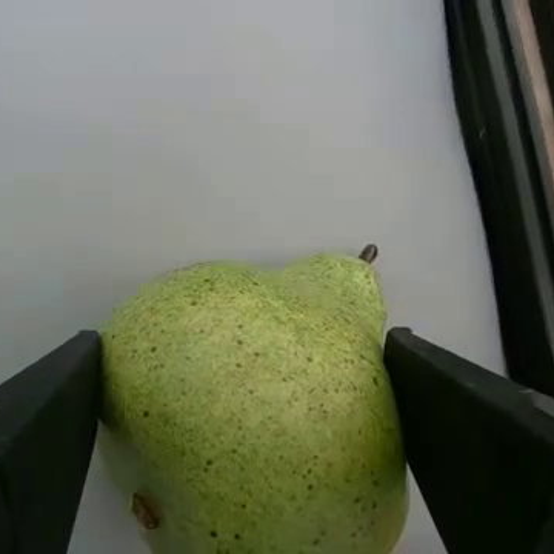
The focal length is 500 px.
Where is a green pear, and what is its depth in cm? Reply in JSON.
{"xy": [250, 440], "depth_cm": 8.3}
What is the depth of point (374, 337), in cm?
9.8
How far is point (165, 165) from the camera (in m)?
0.161
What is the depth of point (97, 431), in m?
0.101
